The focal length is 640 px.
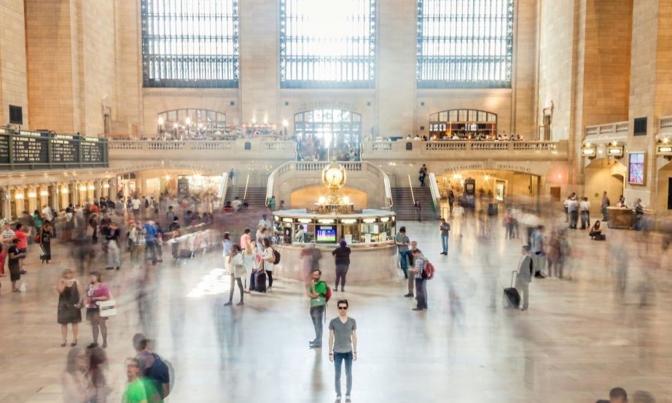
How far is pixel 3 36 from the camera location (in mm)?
31305

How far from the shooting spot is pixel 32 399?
8355 millimetres

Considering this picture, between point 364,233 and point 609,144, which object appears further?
point 609,144

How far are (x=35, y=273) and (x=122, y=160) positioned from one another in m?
22.4

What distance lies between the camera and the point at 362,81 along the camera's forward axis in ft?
158

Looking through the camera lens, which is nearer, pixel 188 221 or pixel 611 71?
pixel 188 221

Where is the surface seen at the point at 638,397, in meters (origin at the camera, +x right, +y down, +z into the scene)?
(2.76, 1.79, 5.82)

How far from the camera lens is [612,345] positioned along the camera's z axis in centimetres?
1089

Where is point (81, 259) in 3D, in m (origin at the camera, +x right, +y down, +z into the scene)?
(-7.52, 1.71, 18.92)

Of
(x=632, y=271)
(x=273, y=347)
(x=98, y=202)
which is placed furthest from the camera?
(x=98, y=202)

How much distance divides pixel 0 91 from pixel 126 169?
936cm

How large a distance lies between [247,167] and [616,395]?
3289 cm

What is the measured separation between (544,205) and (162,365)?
33.8m

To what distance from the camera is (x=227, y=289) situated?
15412 millimetres

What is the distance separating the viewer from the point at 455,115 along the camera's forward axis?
160ft

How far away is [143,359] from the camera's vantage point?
6.84 metres

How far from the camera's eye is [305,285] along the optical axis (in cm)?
1587

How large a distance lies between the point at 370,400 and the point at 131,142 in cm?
3392

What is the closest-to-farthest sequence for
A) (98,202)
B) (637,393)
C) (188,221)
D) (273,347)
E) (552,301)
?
(637,393) → (273,347) → (552,301) → (188,221) → (98,202)

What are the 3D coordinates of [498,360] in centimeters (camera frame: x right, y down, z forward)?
(257, 251, 1008)

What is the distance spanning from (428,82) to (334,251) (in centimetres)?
3523

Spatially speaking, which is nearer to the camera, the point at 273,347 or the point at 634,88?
the point at 273,347

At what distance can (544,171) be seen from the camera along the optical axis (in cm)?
3969
